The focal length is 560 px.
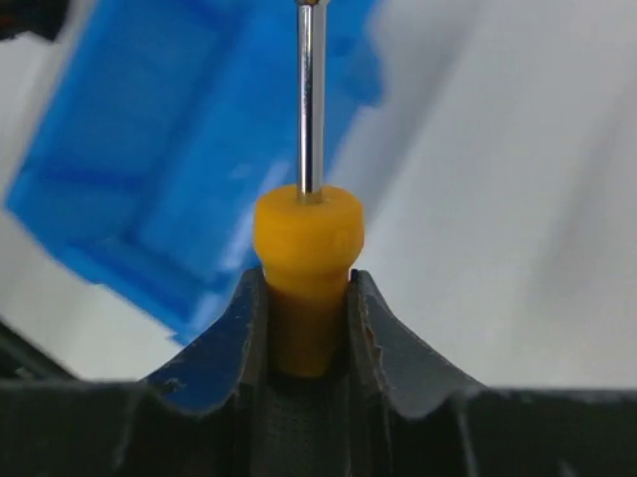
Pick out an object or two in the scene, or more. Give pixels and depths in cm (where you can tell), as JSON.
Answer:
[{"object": "handle", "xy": [308, 246], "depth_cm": 11.2}, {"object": "shaft", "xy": [308, 89]}]

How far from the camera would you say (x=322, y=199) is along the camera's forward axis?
118mm

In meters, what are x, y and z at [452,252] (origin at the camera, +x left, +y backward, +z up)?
(-0.088, -0.367, -0.009)

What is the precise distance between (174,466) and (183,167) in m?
0.404

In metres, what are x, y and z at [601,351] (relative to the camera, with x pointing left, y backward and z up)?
(-0.175, -0.343, -0.070)

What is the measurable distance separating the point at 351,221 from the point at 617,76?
30.4cm

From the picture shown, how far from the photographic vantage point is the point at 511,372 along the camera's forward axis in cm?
35.7

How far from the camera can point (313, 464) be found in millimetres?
122

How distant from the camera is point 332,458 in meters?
0.123

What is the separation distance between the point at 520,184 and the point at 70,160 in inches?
11.45

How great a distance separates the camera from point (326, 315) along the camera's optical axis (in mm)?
120

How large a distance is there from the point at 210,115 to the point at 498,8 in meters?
0.220

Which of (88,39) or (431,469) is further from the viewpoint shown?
(88,39)

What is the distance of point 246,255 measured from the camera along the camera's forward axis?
415 mm

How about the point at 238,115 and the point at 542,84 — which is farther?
the point at 238,115

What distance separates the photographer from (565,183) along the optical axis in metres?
0.349

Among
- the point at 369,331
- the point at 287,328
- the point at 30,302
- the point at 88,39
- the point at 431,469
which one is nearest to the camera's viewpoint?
the point at 431,469

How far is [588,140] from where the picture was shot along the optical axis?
34.5cm
